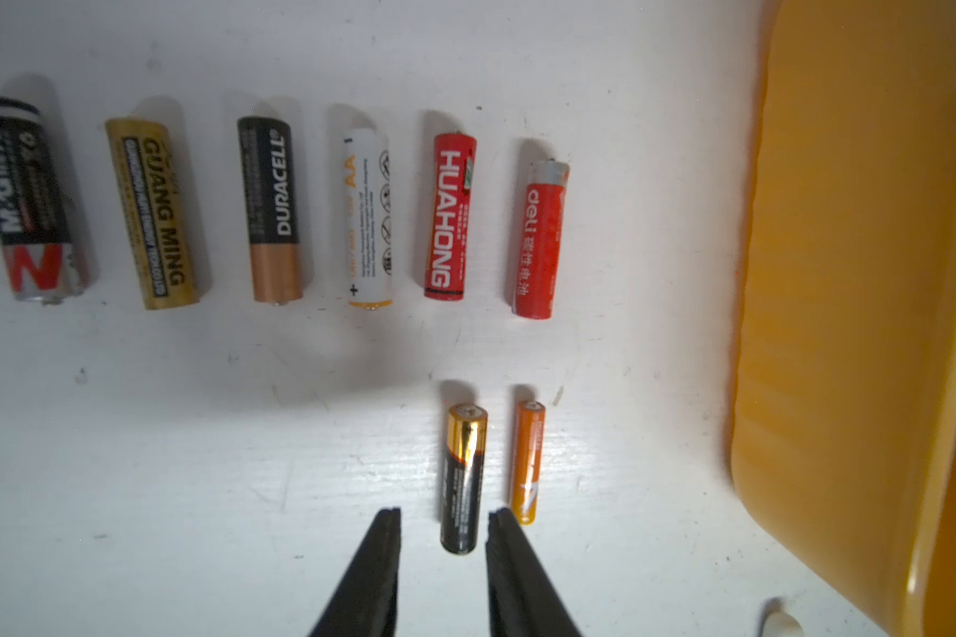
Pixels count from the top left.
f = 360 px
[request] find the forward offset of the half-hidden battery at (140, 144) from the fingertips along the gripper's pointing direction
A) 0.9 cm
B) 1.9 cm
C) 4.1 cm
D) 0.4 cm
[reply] C
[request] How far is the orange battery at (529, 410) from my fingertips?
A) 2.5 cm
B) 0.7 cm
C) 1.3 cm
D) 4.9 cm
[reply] D
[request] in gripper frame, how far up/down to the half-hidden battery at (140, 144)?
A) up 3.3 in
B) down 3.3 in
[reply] A
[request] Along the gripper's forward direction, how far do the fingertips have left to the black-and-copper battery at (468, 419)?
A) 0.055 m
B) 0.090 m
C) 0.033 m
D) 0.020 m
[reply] C
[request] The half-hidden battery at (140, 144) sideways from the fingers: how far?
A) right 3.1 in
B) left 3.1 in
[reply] B
